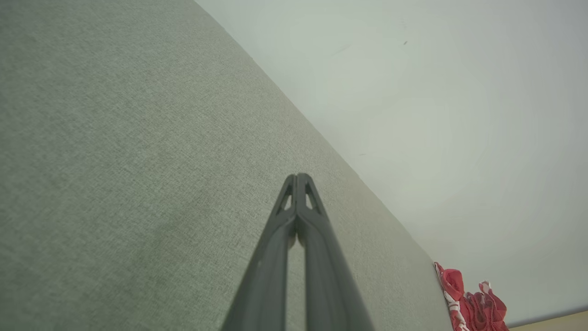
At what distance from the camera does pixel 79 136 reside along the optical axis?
13.9 centimetres

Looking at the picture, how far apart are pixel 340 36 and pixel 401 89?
203 millimetres

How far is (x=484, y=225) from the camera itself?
2.489 ft

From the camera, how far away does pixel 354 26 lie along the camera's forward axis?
0.500 meters

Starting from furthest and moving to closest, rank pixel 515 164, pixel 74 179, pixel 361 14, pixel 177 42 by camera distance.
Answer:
pixel 515 164
pixel 361 14
pixel 177 42
pixel 74 179

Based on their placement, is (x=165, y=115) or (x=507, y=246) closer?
(x=165, y=115)

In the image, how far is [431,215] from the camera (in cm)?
76.0

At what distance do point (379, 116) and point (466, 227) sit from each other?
0.545m

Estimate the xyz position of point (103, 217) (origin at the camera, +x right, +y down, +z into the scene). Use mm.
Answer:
(-114, 26, 127)

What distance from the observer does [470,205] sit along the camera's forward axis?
28.32 inches

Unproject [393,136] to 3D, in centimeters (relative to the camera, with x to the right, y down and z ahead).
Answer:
(28.2, -10.7, 62.7)

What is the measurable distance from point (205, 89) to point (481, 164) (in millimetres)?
767

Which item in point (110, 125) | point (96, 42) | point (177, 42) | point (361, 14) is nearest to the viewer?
point (110, 125)

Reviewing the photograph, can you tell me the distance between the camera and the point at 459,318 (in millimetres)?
456

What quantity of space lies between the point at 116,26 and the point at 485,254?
1.210 meters

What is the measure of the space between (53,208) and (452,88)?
0.721 meters

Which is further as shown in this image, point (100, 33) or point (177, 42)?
point (177, 42)

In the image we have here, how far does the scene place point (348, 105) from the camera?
0.595 metres

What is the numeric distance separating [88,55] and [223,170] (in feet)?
0.479

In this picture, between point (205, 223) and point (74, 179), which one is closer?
point (74, 179)

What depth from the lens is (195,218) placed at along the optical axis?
0.169 m

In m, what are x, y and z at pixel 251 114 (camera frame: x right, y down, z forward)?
(-0.058, -0.082, 0.302)

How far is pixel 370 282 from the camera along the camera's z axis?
28.8 cm
